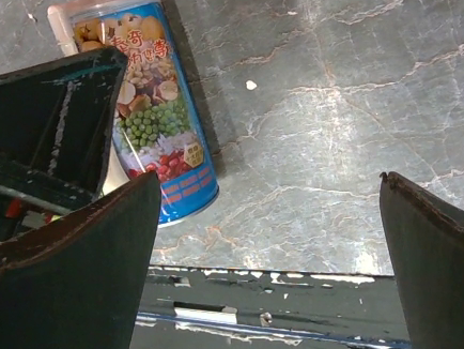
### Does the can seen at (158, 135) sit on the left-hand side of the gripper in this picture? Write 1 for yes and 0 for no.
1

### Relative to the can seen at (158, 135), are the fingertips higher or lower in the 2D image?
Lower.

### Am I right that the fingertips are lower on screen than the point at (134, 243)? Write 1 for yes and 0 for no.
0.

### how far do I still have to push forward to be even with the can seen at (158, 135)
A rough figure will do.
About 8 centimeters.

